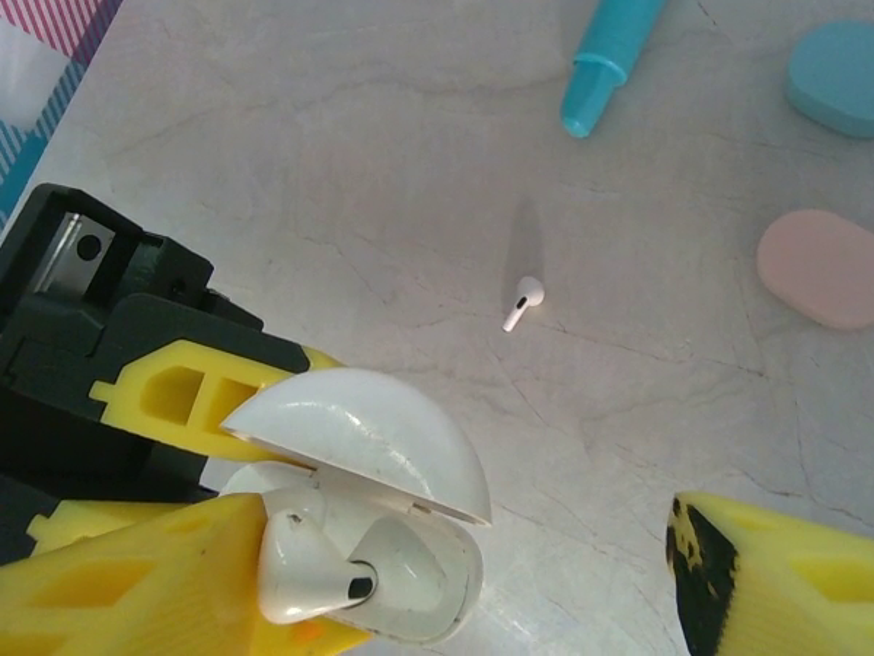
Would cropping away the right half of this picture keep the part of the closed light blue oval case seen at (860, 76) in view?
no
If we cropped this photo down to only its right half, would the closed pink oval case seen at (831, 266) still be in it?
yes
